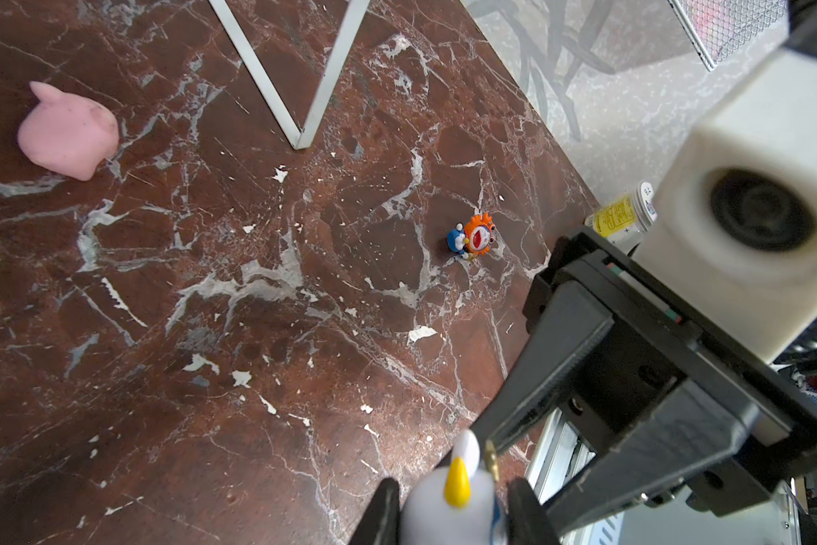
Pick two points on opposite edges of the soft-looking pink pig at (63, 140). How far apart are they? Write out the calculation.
Actual size ≈ 4.0 cm
Endpoints: (53, 170), (80, 96)
Size in the image = √((80 - 53)² + (170 - 96)²) = 79 px
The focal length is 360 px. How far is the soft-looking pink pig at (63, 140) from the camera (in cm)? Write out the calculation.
Depth = focal length × actual size / size in the image = 360 × 4.0 / 79 = 18.2 cm
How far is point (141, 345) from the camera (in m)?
0.194
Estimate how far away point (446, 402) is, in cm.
29.6
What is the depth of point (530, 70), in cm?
58.9
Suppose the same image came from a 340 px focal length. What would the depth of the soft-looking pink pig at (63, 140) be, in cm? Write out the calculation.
Depth = focal length × actual size / size in the image = 340 × 4.0 / 79 = 17.2 cm
